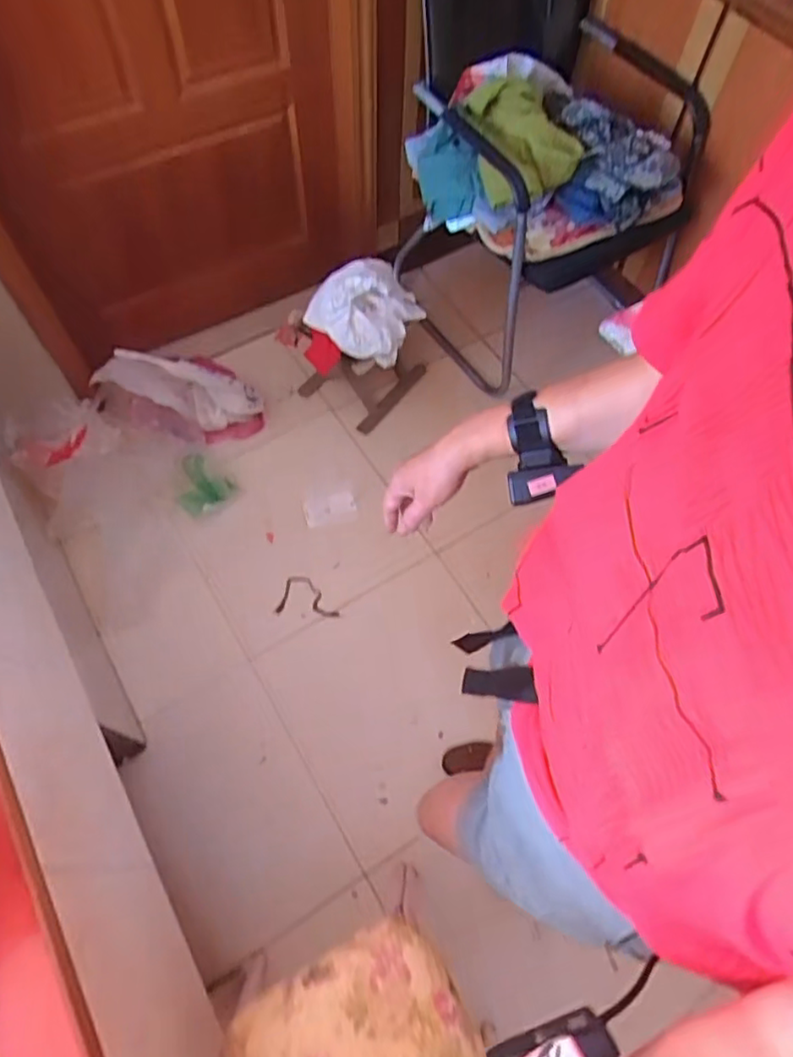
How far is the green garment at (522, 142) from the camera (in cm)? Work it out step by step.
Edges: (502, 76), (535, 201)
True span ≈ 29.1 cm
Apparent span = √((535 - 502)² + (201 - 76)²) = 129 px
Focal length ≈ 640 px
Depth = focal length · true span / apparent span = 640 · 29.1 / 129 = 144.4 cm
